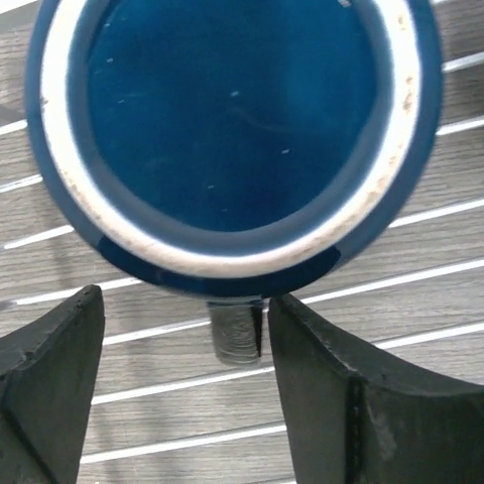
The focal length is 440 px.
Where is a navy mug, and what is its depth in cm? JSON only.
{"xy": [232, 118], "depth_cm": 8.8}
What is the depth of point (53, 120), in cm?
8.5
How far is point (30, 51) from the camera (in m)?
0.088
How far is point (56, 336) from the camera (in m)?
0.099
